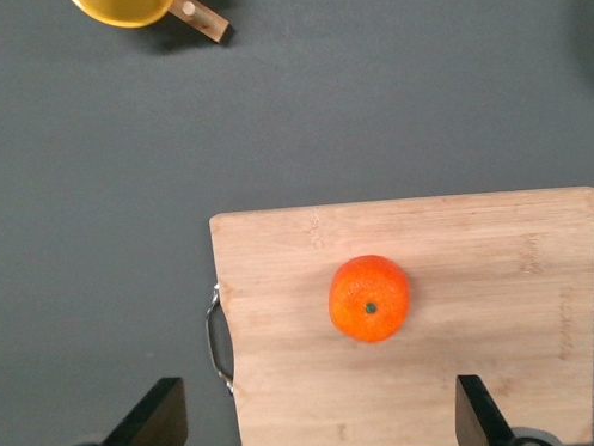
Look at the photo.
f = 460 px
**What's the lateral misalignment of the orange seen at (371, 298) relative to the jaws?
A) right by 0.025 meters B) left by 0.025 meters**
A

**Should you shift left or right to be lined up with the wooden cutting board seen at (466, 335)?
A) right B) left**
A

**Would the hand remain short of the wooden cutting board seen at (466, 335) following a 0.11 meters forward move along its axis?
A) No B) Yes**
B

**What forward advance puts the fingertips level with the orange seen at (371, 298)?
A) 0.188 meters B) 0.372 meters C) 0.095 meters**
A

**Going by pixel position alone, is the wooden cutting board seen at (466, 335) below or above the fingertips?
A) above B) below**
A

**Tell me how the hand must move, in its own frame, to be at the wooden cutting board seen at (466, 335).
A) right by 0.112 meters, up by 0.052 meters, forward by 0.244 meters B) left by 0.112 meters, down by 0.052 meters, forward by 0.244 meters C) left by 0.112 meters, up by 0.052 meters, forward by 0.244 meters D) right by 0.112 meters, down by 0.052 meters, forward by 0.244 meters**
D

